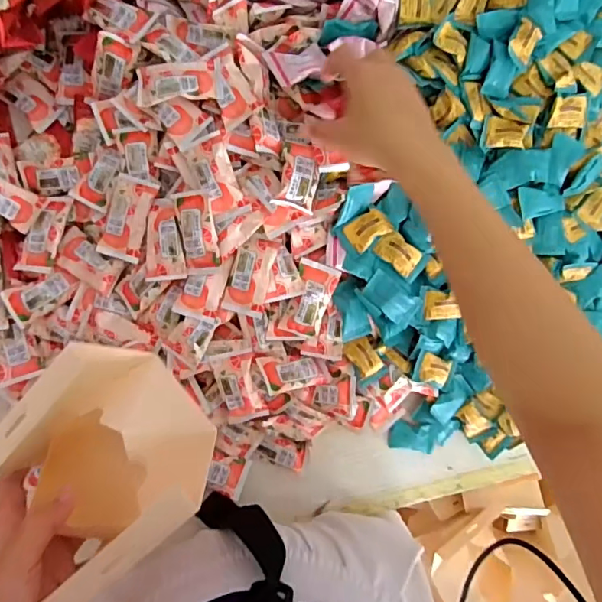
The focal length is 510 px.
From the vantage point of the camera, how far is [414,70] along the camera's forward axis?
0.454 metres

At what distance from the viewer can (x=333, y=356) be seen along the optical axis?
50.2 centimetres

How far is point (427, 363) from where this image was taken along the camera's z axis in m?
0.520

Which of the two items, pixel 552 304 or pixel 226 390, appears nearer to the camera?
pixel 552 304

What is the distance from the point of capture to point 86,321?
0.471m

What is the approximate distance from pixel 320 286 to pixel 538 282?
20.9 cm

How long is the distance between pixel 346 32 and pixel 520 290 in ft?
0.947

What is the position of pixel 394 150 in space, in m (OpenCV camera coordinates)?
(0.066, -0.107, 0.348)

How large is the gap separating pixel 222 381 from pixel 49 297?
181 mm

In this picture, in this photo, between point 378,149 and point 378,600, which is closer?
point 378,149

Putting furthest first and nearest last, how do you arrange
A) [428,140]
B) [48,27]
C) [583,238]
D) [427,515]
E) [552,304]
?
[427,515] > [583,238] > [48,27] > [428,140] > [552,304]

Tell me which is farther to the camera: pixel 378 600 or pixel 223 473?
pixel 223 473

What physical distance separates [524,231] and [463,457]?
0.820ft

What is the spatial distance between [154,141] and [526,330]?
1.128 ft

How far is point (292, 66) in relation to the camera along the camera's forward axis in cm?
42.9

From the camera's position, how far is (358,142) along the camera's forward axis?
1.168 ft

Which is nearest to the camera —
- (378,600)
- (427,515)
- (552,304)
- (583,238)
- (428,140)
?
(552,304)

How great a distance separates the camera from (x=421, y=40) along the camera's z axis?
447 mm

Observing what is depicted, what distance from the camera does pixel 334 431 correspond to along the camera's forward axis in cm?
53.8

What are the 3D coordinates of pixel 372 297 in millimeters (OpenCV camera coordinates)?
(68, -5, 480)

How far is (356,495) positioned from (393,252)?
259 millimetres

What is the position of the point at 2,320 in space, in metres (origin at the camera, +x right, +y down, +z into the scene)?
(-0.280, 0.017, 0.477)

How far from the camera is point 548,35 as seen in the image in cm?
44.8
